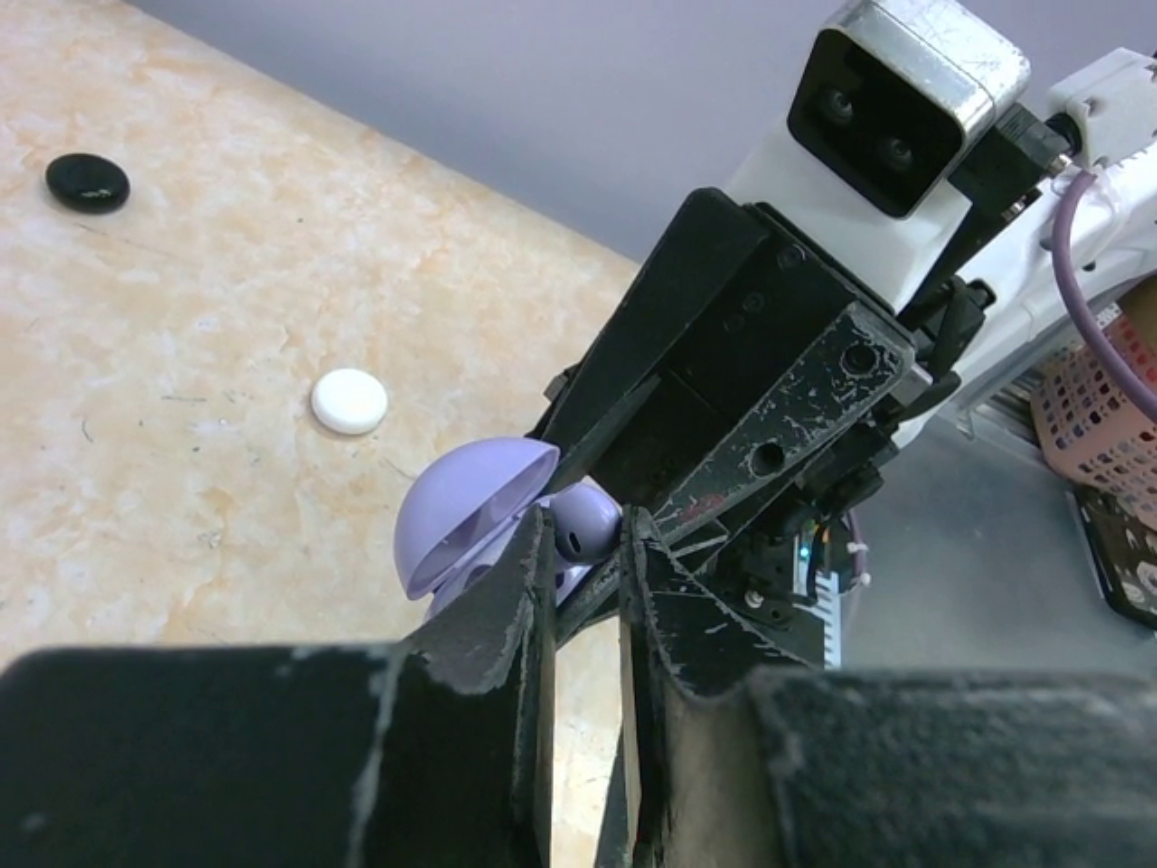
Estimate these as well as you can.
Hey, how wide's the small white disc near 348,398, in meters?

I'd estimate 0.048 meters.

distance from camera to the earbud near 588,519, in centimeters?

I'd estimate 14.4 centimeters.

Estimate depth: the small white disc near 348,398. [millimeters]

Its depth is about 471 millimeters.

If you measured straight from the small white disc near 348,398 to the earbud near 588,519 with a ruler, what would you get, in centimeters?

approx 36.6 centimeters

